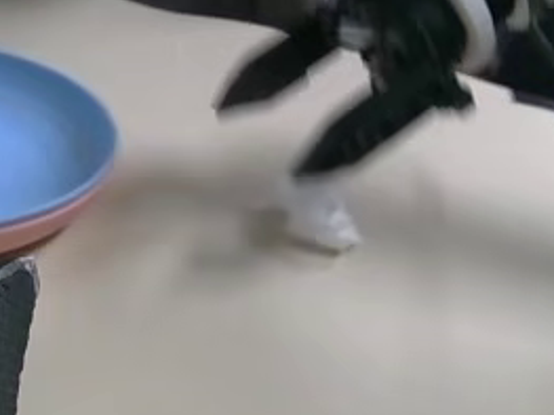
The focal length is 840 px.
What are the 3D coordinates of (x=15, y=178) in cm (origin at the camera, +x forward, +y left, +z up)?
(41.3, 13.1, 1.5)

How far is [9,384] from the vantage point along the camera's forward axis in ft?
0.301

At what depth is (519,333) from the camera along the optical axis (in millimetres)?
388

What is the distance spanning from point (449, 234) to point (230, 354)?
175 millimetres

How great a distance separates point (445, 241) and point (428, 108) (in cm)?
10.9

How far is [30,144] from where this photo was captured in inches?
17.53

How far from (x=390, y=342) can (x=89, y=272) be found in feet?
0.446

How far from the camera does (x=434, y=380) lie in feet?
1.133

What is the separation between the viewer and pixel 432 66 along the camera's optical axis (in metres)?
0.365

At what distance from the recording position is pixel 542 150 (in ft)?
1.973

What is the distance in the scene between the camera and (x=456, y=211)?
0.485 metres

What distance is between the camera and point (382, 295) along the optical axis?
39.5 centimetres

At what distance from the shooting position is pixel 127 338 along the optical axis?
33.1 cm

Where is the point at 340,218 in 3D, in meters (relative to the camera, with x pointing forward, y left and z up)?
(0.431, -0.033, -0.006)

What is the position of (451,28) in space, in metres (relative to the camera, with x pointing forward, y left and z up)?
(0.369, -0.077, 0.079)
